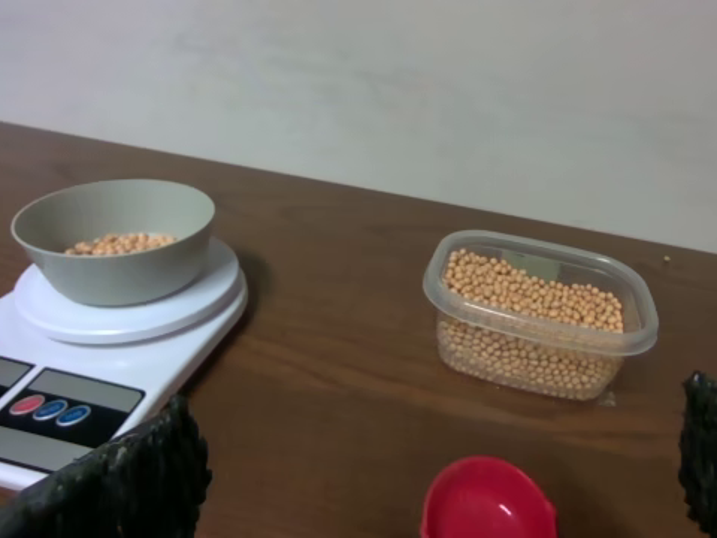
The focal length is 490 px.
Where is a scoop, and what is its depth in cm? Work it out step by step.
Location: (487, 502)
Opposite edges: (426, 496), (544, 496)
Apparent size = 544 − 426 = 118 px
Actual size ≈ 5.8 cm
Depth = focal length × actual size / apparent size = 490 × 5.8 / 118 = 24.1 cm
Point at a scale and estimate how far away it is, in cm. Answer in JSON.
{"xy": [72, 368], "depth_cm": 28.7}
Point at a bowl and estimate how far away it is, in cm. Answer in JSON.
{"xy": [123, 206], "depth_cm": 37.1}
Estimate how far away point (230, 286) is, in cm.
35.4
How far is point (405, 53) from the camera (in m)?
0.549
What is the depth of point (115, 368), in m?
0.291
